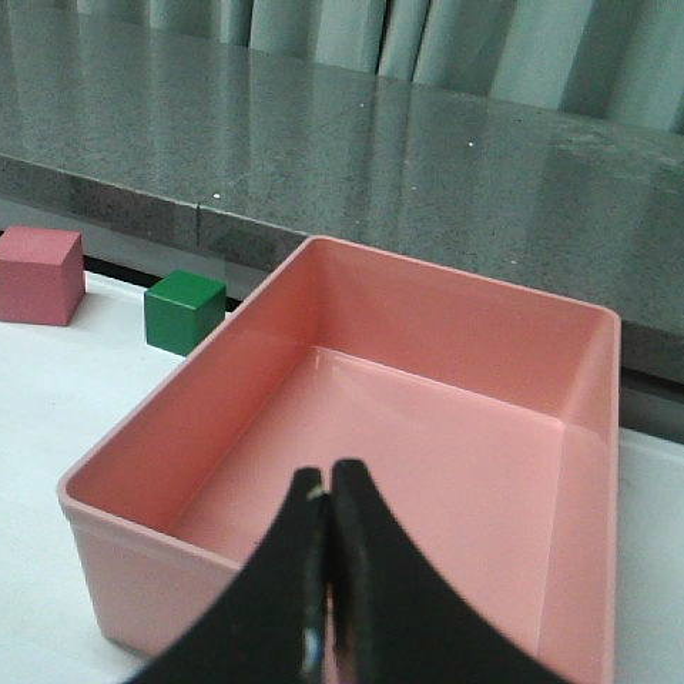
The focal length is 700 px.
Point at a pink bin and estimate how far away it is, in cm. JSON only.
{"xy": [469, 385], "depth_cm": 56.4}
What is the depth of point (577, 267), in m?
0.586
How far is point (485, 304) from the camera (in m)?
0.527
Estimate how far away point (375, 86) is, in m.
1.063
